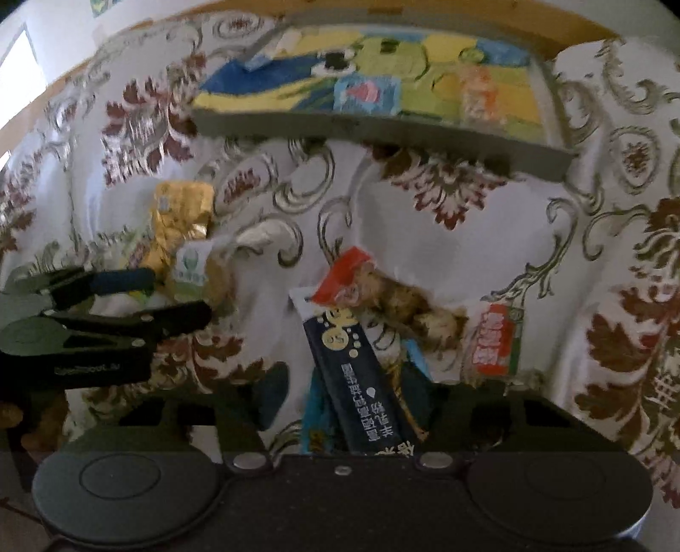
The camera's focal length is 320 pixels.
**Question:** Depth estimate for point (456,176), please. Report lengths in inches.
**Answer:** 8.6

**Question:** At what distance from the camera does point (511,58) appear? Report lengths in inches.
**Answer:** 11.0

**Question:** Tell me: point (418,92) or point (192,179), which is nearer the camera?
**Answer:** point (418,92)

**Question:** What's the depth to point (457,303)? Report lengths in inches.
**Answer:** 8.6

**Question:** Could you estimate how far point (184,191) is from the camera? Report lengths in inches.
**Answer:** 9.4

**Question:** What's the length of the vector from point (184,191) to point (511,58)? Report lengths in inches.
**Answer:** 16.2

**Question:** Measure point (287,260) to point (192,179), straight line. Report lengths in inches.
**Answer:** 6.9

**Question:** Work out how far point (287,260) is from the camera's viewpoint. Report lengths in inches.
**Answer:** 9.5

